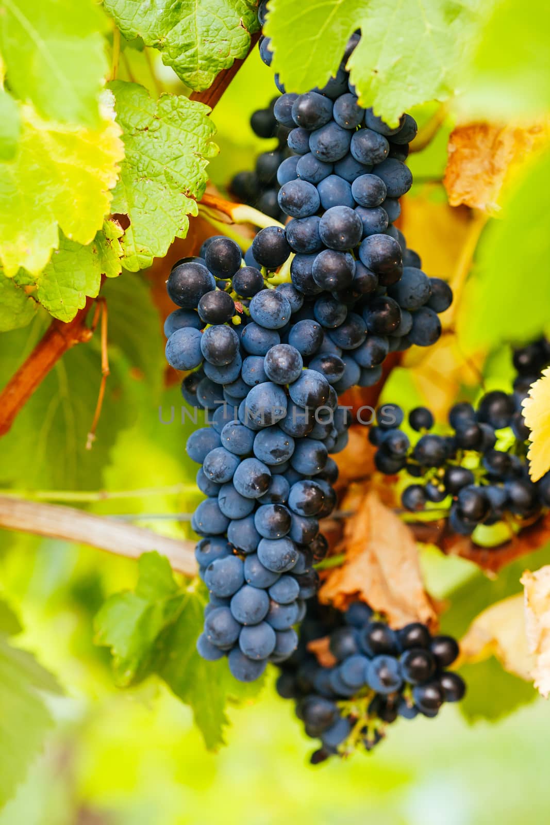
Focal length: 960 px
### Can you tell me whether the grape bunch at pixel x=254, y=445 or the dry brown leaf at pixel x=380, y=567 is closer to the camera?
the grape bunch

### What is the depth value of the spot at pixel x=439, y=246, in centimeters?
47.1 cm

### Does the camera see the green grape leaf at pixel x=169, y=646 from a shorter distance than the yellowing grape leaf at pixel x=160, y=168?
no

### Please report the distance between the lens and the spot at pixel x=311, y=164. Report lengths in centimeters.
30.9 cm

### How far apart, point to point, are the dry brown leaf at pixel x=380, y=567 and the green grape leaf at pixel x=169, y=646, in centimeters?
9.4 cm

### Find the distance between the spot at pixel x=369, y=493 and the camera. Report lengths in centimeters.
41.3 cm

